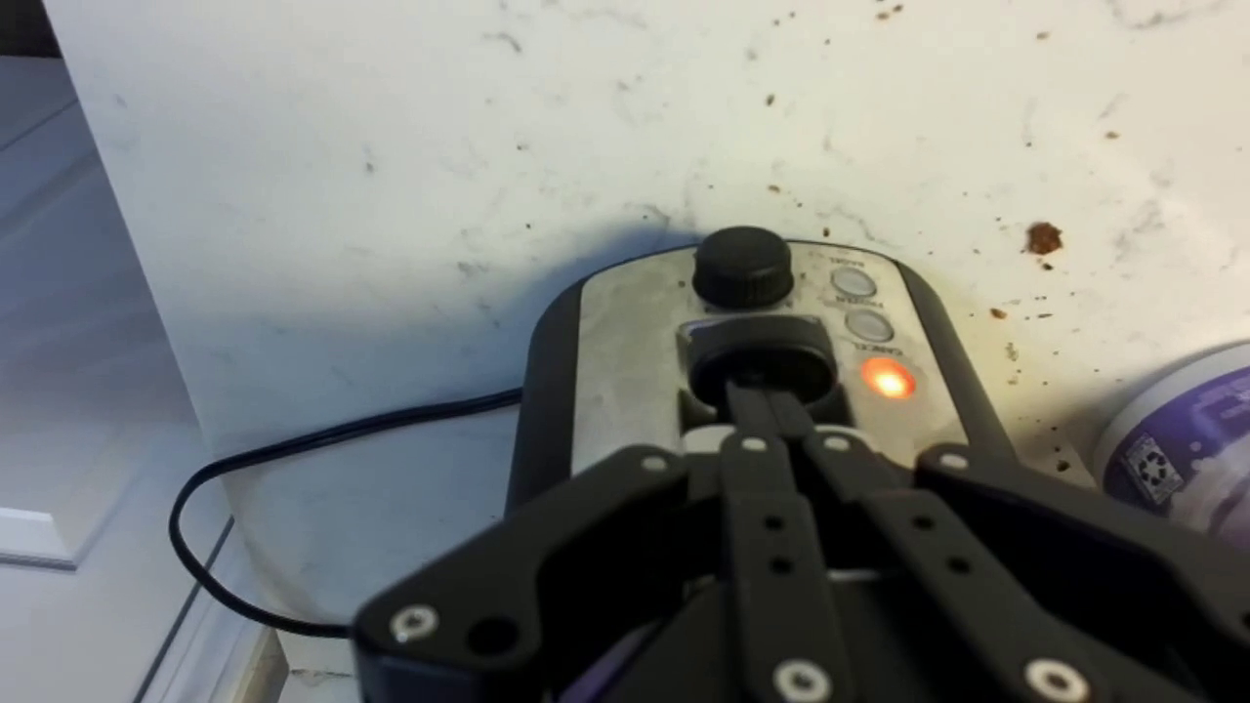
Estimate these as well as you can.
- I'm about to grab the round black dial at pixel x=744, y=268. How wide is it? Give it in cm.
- 2.6 cm or so.
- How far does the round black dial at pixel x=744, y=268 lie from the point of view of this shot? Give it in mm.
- The camera is 192 mm from the round black dial at pixel x=744, y=268.
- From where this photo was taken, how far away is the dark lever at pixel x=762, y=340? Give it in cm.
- It's about 18.5 cm away.
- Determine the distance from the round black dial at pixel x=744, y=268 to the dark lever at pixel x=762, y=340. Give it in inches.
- About 0.8 in.
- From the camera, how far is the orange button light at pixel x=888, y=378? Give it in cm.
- Around 17.8 cm.
